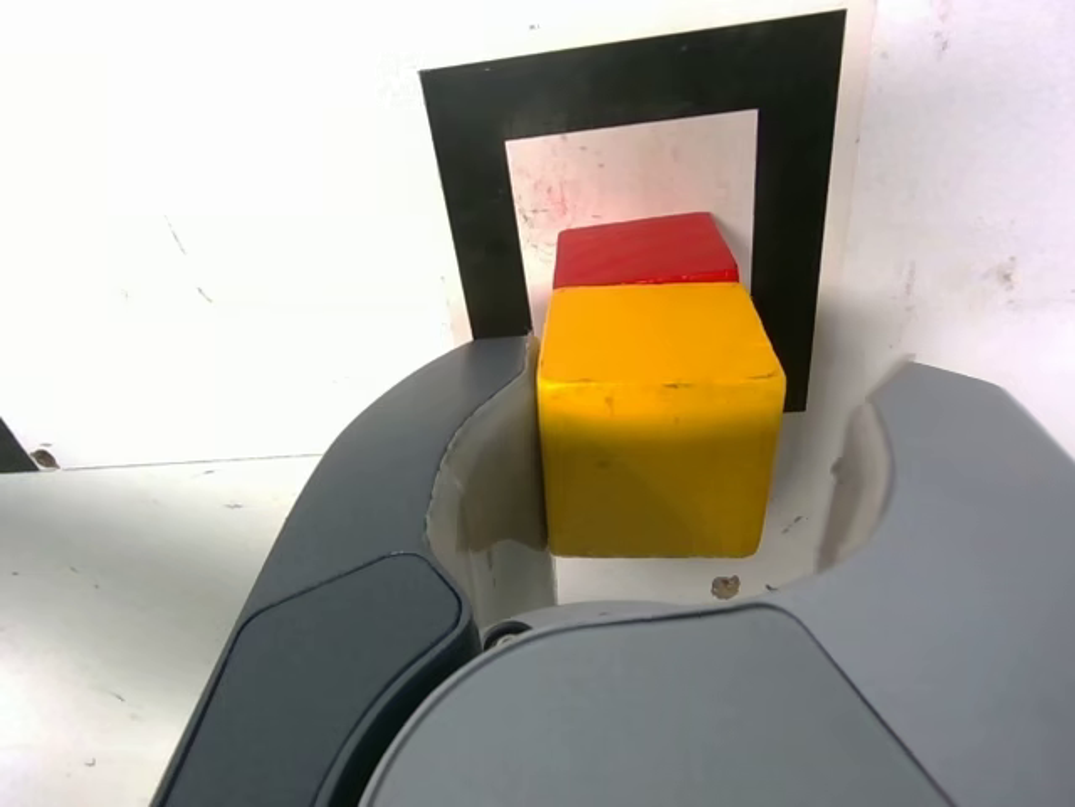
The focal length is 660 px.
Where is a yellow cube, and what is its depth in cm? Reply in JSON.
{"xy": [659, 377], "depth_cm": 10.6}
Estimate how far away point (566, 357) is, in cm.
11.4
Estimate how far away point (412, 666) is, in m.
0.063
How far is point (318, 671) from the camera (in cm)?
6.4
